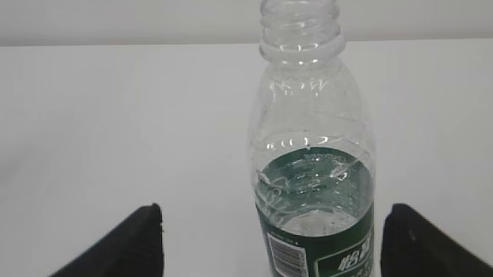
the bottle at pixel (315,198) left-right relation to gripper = right
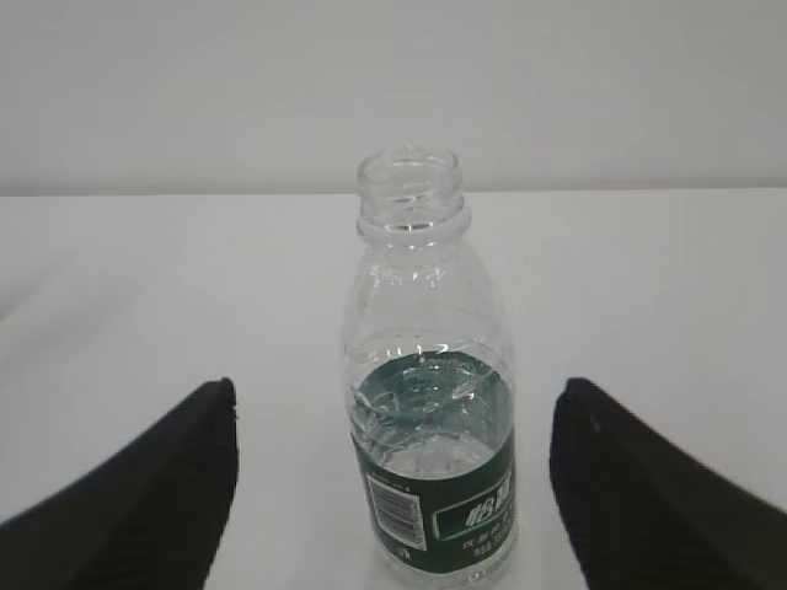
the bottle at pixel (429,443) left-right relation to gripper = right
